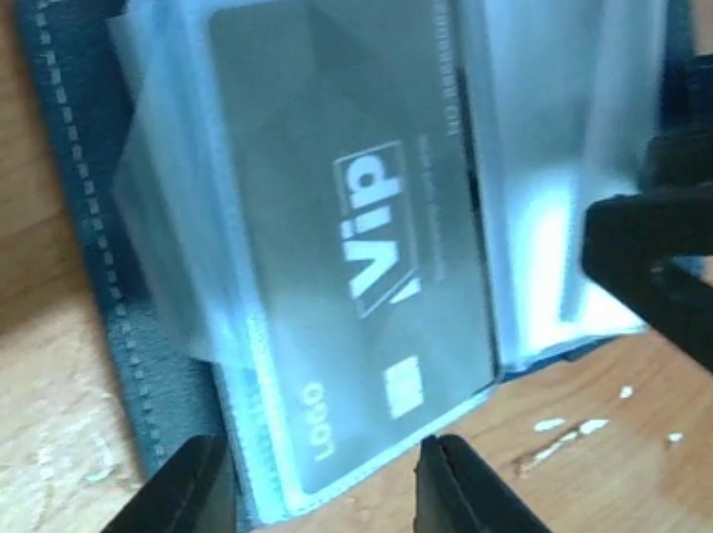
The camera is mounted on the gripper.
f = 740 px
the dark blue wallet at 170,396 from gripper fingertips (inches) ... 1.7
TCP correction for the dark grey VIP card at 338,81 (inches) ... right: 0.1 / up: 1.5
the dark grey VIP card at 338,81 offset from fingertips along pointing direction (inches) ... 2.0
